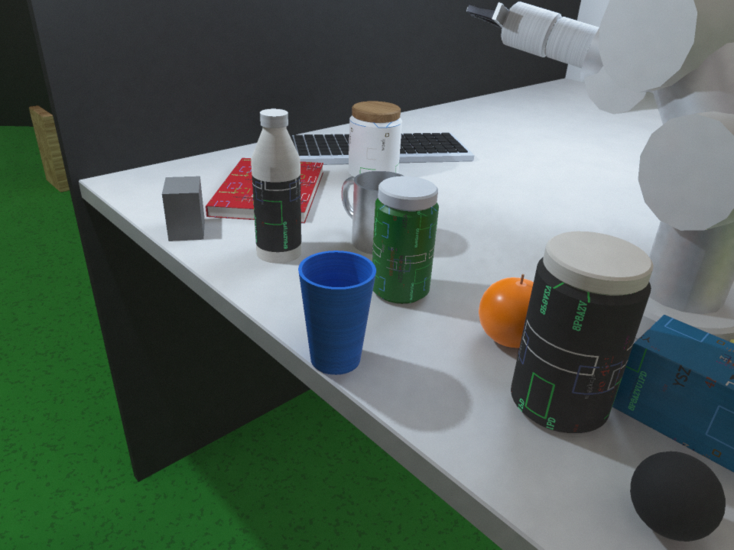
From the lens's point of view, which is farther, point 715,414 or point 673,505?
point 715,414

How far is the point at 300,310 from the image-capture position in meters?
0.620

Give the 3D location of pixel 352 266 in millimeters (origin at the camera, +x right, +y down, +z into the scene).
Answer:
(-13, -7, 532)

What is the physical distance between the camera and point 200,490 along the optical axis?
1.221 meters

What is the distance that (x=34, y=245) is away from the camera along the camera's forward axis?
82.58 inches

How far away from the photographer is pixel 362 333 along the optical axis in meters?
0.520

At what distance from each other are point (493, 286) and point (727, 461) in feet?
0.771

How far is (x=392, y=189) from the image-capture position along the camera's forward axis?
1.934 ft

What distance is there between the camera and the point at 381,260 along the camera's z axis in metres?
0.618

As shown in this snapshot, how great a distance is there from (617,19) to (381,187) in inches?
10.69

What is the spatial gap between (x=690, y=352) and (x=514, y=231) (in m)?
0.369

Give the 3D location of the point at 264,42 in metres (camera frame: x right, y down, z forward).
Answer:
(-0.179, -0.405, 1.024)

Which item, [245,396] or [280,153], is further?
[245,396]

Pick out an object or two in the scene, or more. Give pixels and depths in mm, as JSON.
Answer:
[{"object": "jar", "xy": [579, 329], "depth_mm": 426}]

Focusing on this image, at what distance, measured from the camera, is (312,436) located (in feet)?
4.473

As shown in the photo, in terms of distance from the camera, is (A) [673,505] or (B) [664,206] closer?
(A) [673,505]

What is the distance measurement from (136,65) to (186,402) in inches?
26.66

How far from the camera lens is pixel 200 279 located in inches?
26.37
